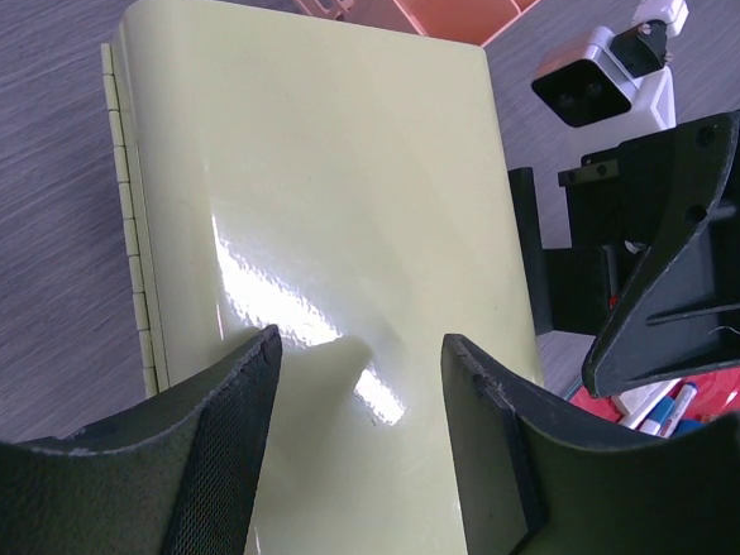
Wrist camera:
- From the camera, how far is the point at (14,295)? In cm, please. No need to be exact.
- I'd say 29cm.
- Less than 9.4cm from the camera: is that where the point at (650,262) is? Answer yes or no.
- No
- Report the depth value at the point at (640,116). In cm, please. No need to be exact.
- Somewhere near 24cm.
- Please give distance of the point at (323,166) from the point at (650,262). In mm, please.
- About 132mm, straight-line.
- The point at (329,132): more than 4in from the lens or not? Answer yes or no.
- Yes
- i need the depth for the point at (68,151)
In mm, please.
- 312mm.
